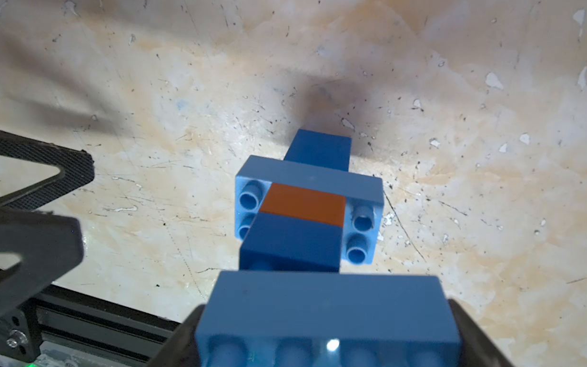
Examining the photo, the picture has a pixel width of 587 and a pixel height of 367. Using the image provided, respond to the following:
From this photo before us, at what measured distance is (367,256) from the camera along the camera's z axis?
136 millimetres

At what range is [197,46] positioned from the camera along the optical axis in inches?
6.91

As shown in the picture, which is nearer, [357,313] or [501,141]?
[357,313]

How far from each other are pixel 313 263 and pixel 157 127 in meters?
0.15

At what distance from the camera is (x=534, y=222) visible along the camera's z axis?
7.08 inches

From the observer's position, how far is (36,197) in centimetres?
18.6

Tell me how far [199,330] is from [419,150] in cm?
14.0

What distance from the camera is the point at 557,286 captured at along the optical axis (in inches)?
7.74

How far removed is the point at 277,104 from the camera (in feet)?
0.59

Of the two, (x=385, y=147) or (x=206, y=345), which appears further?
(x=385, y=147)

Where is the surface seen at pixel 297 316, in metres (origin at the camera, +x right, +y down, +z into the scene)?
(0.001, 0.030, 0.085)

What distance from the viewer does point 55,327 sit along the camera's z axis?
322mm

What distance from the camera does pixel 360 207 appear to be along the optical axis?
0.13 metres

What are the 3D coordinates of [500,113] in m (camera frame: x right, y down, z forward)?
(0.109, -0.034, 0.156)

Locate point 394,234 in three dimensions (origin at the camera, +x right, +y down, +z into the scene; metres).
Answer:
(0.065, 0.029, 0.205)

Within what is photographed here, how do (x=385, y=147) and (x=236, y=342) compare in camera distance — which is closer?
(x=236, y=342)

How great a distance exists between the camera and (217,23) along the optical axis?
16.7cm

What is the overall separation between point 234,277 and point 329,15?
0.12 meters

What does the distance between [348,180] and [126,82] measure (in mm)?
146

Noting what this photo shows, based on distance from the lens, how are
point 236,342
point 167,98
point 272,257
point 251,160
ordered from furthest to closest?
point 167,98
point 251,160
point 272,257
point 236,342

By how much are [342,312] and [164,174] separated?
17.1 cm

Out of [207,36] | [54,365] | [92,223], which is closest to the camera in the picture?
[207,36]

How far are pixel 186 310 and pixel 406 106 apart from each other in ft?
0.74
